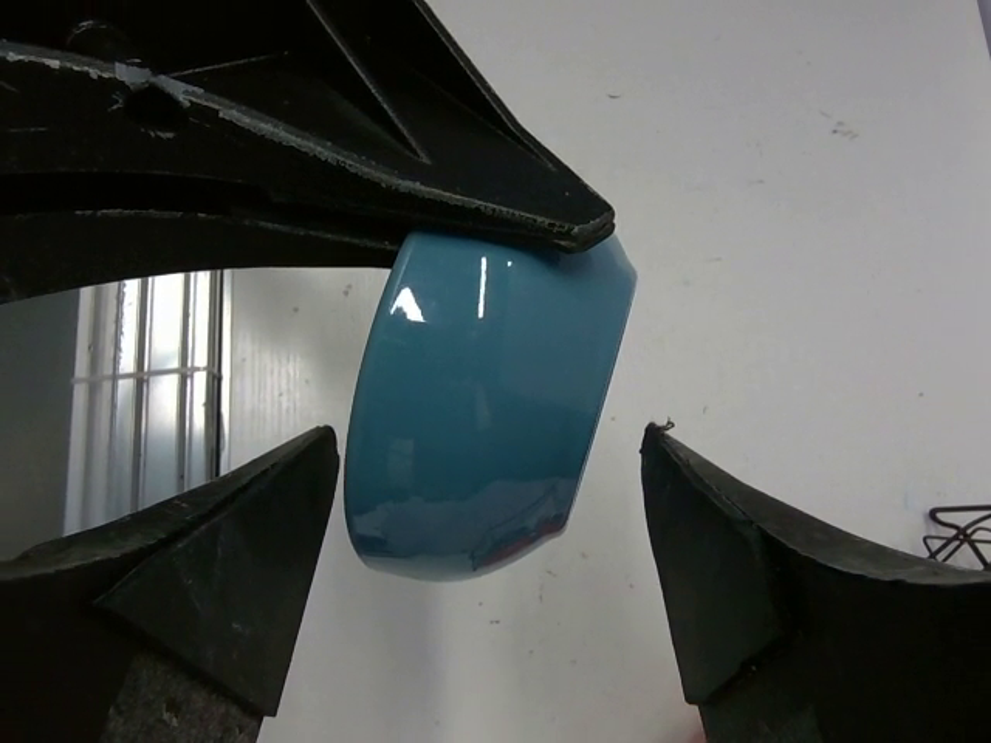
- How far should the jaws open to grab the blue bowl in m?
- 0.049 m wide.
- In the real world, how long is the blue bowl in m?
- 0.074 m.
